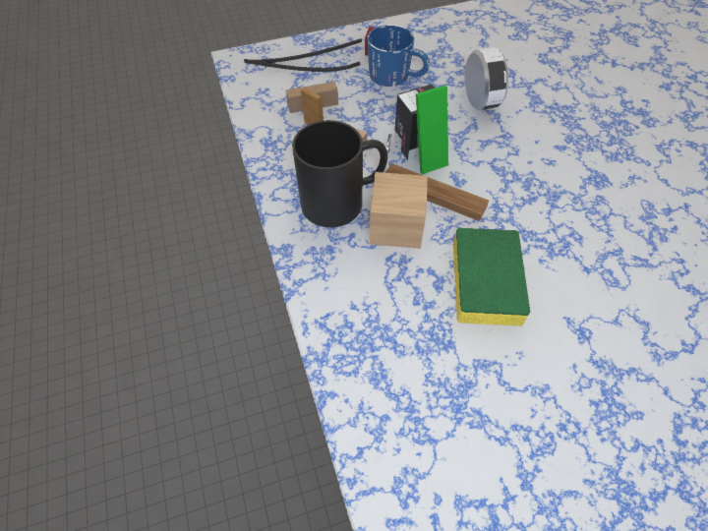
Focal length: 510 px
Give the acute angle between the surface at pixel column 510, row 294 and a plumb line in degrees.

90°

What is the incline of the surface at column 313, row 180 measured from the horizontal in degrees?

90°

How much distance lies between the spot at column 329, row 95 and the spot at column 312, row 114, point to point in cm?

5.6cm

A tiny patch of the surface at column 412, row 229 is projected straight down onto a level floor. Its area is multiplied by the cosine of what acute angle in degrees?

90°

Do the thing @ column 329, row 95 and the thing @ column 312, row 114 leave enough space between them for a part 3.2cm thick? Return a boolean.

false

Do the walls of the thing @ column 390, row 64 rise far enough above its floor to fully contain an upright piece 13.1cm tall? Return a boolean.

false

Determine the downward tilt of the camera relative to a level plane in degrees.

56°

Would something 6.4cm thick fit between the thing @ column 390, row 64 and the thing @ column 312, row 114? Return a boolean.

true

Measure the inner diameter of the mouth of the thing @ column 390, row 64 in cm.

6.8cm

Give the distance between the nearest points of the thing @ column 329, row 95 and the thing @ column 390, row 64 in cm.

6.9cm

